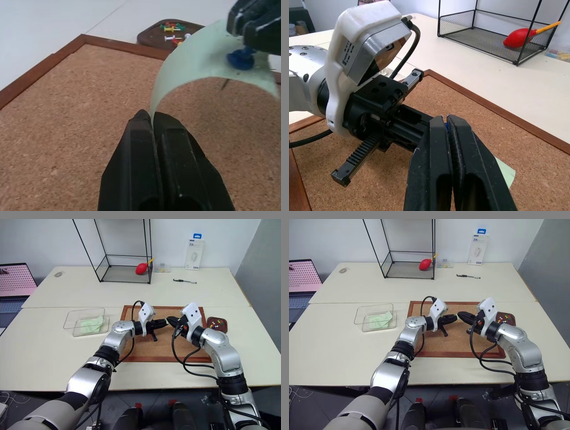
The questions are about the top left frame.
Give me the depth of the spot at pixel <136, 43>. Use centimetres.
30.9
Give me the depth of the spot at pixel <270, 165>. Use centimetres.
16.0
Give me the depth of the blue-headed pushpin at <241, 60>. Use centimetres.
7.8
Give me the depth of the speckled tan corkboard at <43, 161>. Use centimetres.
15.9
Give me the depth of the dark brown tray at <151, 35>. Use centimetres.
30.8
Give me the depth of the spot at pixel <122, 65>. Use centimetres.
25.2
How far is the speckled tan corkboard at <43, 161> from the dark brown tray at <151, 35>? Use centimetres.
21.0
